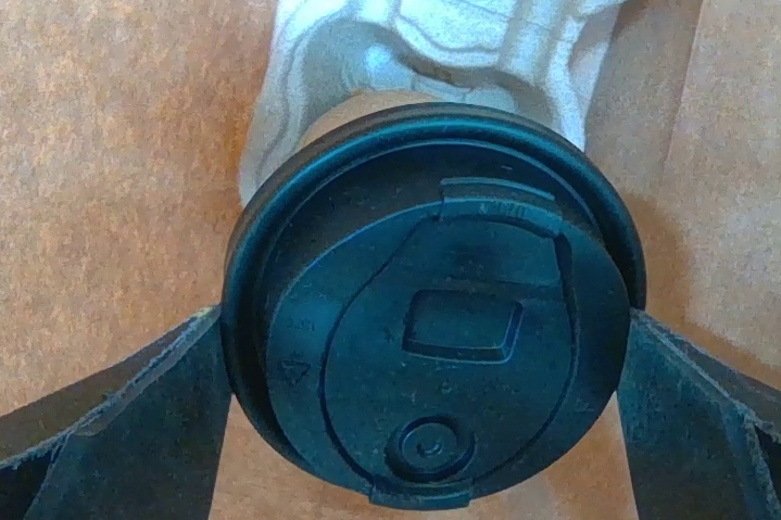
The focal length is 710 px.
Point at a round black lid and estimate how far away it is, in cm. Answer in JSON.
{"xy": [435, 269], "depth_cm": 11.7}
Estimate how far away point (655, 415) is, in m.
0.12
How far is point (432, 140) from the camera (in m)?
0.13
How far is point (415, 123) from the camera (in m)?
0.13
